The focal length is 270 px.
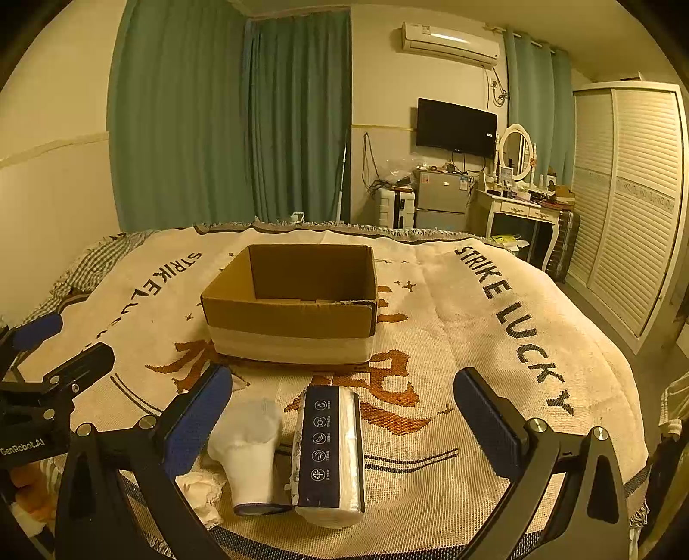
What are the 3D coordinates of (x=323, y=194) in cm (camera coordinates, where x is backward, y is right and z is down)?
(-228.1, -18.2, -85.6)

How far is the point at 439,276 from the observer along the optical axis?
505 mm

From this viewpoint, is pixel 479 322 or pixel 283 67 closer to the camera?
pixel 479 322

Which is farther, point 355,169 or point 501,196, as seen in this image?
point 355,169

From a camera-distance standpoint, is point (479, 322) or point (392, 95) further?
point (392, 95)

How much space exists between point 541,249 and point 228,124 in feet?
9.463

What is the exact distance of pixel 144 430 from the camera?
0.179 ft

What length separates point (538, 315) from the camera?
30.8 cm

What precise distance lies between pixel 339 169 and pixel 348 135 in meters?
0.326

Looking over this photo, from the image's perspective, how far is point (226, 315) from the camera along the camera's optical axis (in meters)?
0.293

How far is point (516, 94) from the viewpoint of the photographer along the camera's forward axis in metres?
1.500

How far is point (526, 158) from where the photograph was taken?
175.4 cm

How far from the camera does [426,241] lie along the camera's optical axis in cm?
71.6

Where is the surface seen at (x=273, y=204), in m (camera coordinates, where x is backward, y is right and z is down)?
(-2.336, -0.656, -0.789)

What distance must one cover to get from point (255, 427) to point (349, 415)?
0.092 meters

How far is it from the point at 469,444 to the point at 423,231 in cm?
67.4

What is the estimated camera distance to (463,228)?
6.250ft
